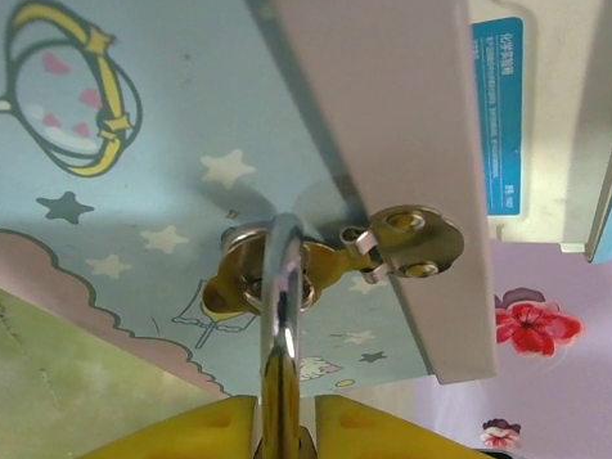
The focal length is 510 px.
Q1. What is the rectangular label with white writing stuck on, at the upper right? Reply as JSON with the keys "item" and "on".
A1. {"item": "label with white writing", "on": "white surface"}

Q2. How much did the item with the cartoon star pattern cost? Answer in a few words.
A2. Can't tell from the photo.

Q3. Depth to the spot at 145,318, please. Answer in cm. Reply in plain English.
A3. The spot at 145,318 sits 9.6 centimetres from the camera.

Q4. How far are the spot at 448,185 and the pale blue tin at 61,80 from each other, in cm? Reply in plain English.
A4. Between the spot at 448,185 and the pale blue tin at 61,80, the distance is 4.9 centimetres.

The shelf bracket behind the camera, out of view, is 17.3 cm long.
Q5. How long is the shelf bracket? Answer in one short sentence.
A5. The shelf bracket is 17.3 cm long.

Q6. nearer the camera? the spot at 220,233 or the pale blue tin at 61,80
Reply in plain English.
A6. Comparing how far the spot at 220,233 and the pale blue tin at 61,80 are from the camera, the nearer is the pale blue tin at 61,80.

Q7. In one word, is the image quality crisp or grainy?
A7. Grainy

